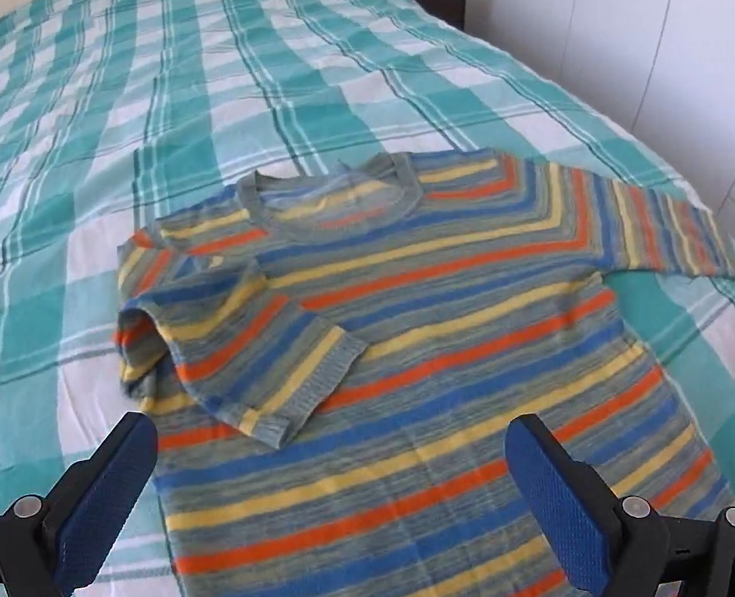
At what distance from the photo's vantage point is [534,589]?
0.187 m

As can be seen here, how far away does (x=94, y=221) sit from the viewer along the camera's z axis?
0.367m

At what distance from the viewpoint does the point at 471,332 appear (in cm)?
29.8

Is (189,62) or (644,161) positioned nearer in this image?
(644,161)

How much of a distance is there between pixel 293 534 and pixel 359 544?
3.8cm

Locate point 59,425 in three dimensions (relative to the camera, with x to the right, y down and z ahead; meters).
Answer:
(-0.224, 0.095, 0.236)

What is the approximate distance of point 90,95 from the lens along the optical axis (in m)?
0.638

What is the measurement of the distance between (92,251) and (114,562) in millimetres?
286

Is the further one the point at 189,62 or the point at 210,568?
the point at 189,62

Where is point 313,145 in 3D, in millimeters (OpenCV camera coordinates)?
(-57, -169, 437)

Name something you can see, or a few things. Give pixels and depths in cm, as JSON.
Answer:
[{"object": "striped knit sweater", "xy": [423, 390], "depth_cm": 26.7}]

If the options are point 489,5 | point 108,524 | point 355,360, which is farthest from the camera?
point 489,5

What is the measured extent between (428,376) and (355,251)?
124mm

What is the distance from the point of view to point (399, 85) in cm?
53.9

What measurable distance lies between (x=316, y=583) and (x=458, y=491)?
97mm

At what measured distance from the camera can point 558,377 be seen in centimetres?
27.7

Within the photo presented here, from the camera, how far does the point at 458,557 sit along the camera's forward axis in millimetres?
200

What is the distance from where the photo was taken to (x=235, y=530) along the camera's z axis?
0.206 meters
